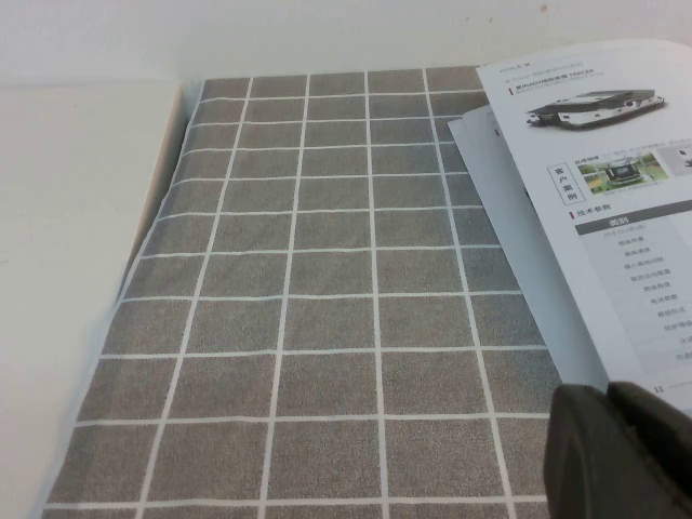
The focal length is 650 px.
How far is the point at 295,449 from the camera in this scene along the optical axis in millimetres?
280

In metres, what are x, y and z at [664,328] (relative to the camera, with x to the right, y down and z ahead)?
(0.148, 0.028, 0.303)

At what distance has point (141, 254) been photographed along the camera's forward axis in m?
0.389

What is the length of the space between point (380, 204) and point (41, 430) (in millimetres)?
225

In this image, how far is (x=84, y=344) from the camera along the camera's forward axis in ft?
1.111

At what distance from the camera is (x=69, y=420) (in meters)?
0.303

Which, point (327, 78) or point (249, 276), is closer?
point (249, 276)

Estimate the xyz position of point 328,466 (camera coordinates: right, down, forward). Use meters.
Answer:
(-0.006, 0.083, 0.272)

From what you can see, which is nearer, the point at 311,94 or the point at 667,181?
the point at 667,181

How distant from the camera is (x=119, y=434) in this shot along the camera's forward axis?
0.963 ft

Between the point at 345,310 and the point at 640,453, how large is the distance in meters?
0.257

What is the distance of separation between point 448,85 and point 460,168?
114 millimetres

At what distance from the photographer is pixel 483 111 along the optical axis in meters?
0.480

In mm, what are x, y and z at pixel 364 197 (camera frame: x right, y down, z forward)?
(15, -45, 417)

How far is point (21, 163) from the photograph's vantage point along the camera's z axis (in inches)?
18.70

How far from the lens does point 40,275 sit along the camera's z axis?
0.383 metres

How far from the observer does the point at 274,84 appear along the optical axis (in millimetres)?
540

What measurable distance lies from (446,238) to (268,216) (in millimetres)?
111

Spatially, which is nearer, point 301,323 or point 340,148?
point 301,323

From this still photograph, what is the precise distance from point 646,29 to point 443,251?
11.58 inches

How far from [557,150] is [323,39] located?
0.744 feet
